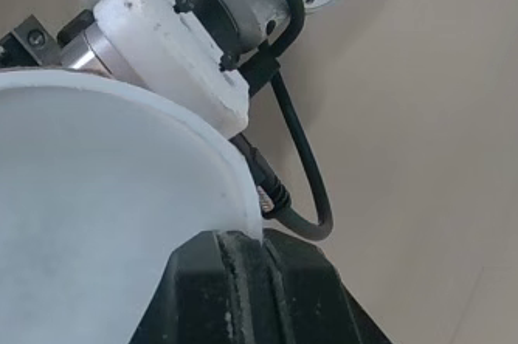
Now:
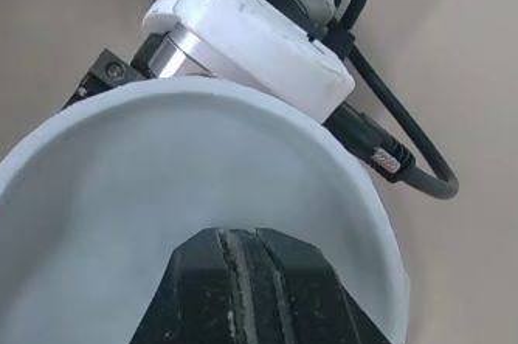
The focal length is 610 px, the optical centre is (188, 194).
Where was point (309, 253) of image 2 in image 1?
on the gripper
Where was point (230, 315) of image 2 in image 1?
on the gripper
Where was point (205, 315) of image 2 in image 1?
on the gripper
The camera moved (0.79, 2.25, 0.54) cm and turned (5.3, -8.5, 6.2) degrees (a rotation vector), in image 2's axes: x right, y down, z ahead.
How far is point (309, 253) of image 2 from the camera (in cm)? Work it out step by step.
In image 1: it moves with the camera, so can't triangulate
Estimated depth ≈ 7.7 cm
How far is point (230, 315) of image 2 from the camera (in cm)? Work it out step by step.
In image 1: it moves with the camera, so can't triangulate
Estimated depth ≈ 6.7 cm
